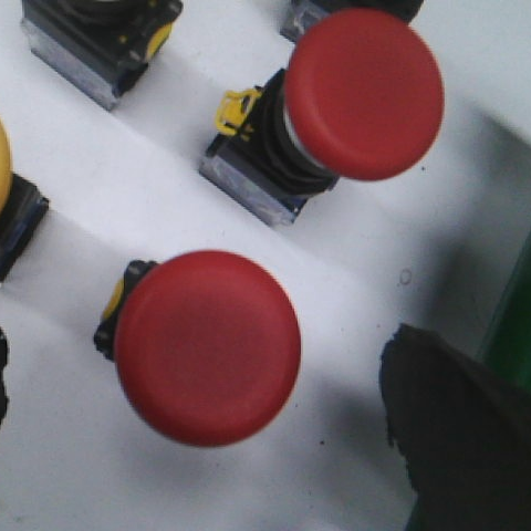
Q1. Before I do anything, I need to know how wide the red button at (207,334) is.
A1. 38 millimeters.

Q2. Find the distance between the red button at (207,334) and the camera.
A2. 107 millimeters.

